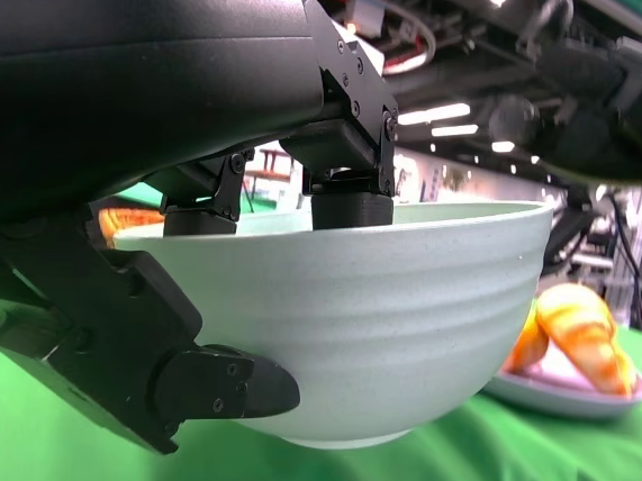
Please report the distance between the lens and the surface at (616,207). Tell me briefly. I'd estimate 2.302 metres.
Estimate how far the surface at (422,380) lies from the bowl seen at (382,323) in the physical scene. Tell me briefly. Roughly 0.025 metres.
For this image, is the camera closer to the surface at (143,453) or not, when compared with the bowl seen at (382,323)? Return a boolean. false
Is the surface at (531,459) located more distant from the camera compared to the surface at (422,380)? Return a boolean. true
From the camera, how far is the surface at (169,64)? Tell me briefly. I'd estimate 0.053 metres.
